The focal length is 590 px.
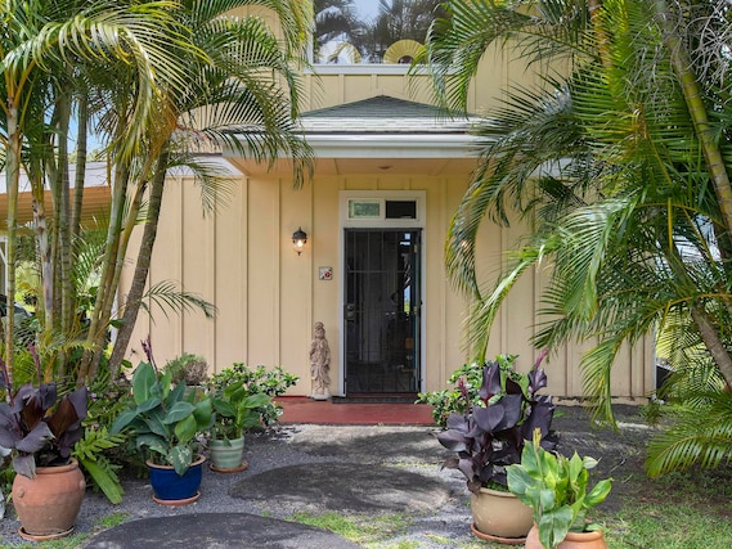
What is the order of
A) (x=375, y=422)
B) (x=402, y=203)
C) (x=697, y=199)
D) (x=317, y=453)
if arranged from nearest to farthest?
(x=697, y=199) < (x=317, y=453) < (x=375, y=422) < (x=402, y=203)

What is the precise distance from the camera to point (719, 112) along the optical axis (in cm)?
391

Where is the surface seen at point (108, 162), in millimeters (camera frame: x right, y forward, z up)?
(-1952, 4439, 849)

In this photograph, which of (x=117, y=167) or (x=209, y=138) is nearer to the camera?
(x=117, y=167)

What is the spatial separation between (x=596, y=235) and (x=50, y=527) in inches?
151

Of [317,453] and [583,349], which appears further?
[583,349]

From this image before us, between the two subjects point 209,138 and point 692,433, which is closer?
point 692,433

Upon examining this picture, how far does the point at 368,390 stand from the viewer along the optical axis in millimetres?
7965

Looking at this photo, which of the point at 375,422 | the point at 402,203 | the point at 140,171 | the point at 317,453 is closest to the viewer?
the point at 140,171

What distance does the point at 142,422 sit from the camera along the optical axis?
168 inches

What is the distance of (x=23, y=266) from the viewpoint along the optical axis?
12.9 metres

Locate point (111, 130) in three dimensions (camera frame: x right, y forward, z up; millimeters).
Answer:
(-2193, 5037, 1240)

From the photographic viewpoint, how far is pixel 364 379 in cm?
797

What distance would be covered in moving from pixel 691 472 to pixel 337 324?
4.35m

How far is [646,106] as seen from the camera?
3762mm

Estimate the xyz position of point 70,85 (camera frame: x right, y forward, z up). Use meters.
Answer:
(-2.18, 4.32, 1.40)

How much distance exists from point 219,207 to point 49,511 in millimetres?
4789

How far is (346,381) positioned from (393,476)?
3019 millimetres

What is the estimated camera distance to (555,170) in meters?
7.06

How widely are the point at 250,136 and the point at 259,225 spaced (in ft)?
7.05

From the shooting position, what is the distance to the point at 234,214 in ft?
25.7

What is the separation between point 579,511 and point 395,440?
3.31 m

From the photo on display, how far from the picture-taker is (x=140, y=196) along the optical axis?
4.73m
